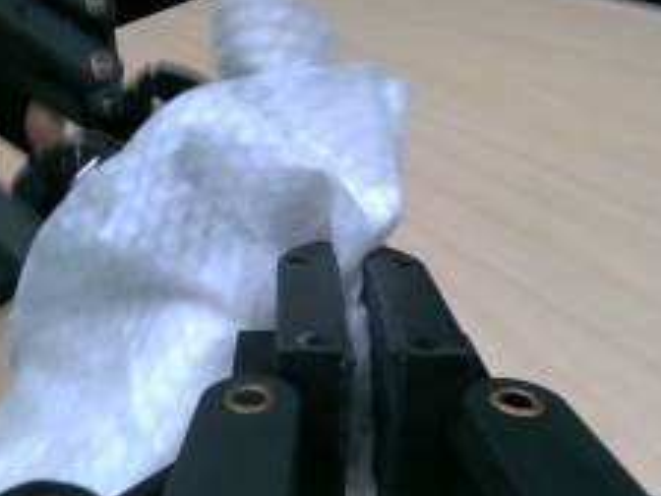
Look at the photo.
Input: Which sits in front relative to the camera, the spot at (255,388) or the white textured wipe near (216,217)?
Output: the spot at (255,388)
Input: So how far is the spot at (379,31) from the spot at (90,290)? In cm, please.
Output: 43.8 centimeters
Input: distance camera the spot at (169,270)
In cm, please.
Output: 9.3 centimeters
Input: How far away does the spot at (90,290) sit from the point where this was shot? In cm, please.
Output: 9.1 centimeters
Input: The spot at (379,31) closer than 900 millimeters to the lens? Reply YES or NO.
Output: YES
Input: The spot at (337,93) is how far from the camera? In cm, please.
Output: 12.1 centimeters
